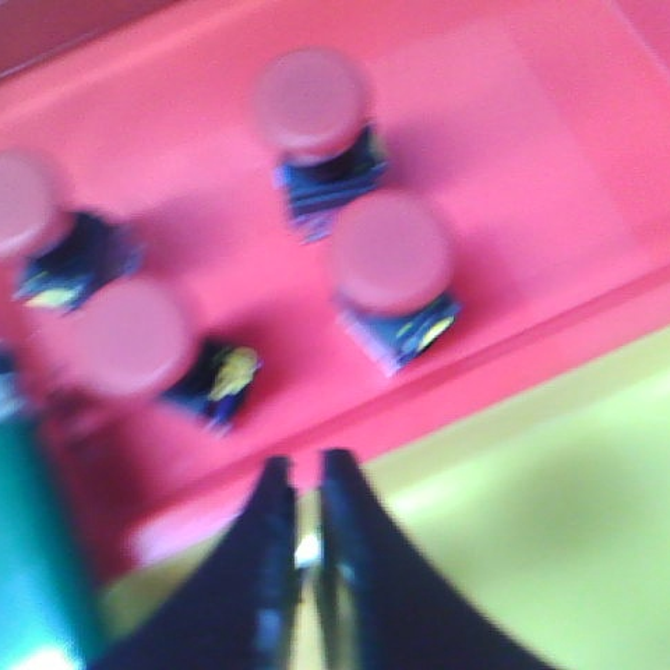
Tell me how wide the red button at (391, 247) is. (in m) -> That'd be about 0.034 m.
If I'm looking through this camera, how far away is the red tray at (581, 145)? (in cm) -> Estimated at 28.6 cm.
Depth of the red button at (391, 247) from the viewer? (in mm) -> Close to 198 mm.
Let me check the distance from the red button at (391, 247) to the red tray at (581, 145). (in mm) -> About 135 mm.
